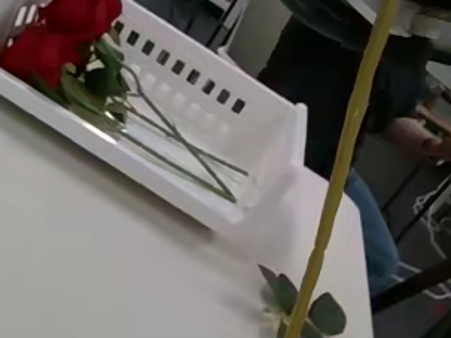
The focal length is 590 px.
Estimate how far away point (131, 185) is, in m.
0.63
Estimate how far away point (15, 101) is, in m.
0.59
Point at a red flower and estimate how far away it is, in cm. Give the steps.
Pixel: (33, 52)
Endpoints: (29, 81), (53, 33)
Apparent size = √((53 − 29)² + (81 − 33)²) = 54 px
Real size ≈ 5.8 cm
Distance from the camera = focal length × real size ÷ apparent size = 590 × 5.8 ÷ 54 = 63.4 cm
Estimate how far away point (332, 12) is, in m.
0.19
